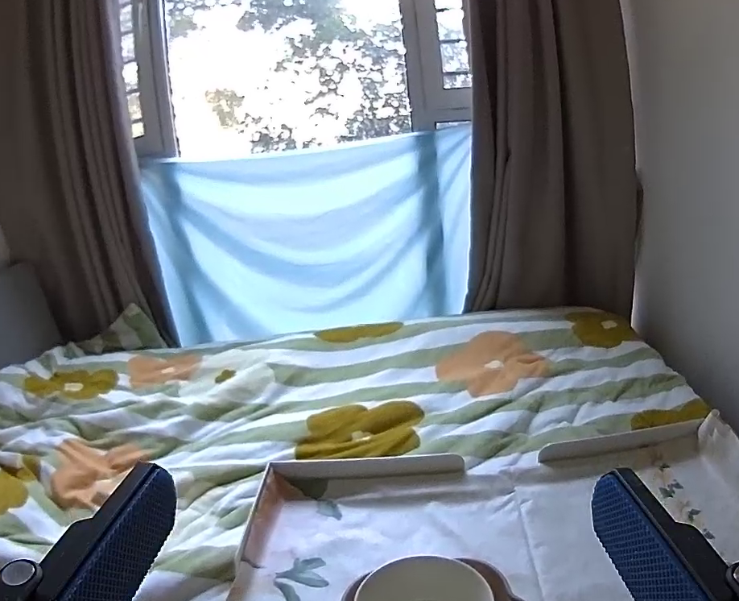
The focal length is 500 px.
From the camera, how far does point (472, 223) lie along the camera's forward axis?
5.015 ft

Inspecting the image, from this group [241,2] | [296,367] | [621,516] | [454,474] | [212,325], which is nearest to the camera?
[621,516]

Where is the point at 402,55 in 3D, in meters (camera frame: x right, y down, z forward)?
(0.109, -0.848, 1.569)

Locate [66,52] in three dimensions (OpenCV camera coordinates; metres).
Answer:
(-1.030, -0.853, 1.305)

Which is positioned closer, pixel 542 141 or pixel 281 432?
pixel 281 432

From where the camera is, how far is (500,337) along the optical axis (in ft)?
4.383

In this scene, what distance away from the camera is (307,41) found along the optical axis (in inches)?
61.11

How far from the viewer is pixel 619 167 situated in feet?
4.532

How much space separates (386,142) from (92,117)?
39.75 inches

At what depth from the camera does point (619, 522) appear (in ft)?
0.322

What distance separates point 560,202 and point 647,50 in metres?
0.577

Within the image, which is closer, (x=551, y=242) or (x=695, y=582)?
(x=695, y=582)

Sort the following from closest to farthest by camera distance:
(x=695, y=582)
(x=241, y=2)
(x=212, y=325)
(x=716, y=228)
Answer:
(x=695, y=582) → (x=716, y=228) → (x=241, y=2) → (x=212, y=325)

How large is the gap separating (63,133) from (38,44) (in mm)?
361

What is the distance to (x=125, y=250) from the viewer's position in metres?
1.609

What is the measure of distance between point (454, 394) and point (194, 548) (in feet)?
2.231

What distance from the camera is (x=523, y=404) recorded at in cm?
107.7

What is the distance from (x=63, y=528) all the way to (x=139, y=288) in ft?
3.452

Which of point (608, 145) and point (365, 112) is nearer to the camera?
point (608, 145)

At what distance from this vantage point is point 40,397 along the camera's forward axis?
3.568ft

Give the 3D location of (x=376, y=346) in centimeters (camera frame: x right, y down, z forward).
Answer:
(1.9, 12.6, 138.5)

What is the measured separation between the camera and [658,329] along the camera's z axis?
134.4 cm

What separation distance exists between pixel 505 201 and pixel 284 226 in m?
0.750
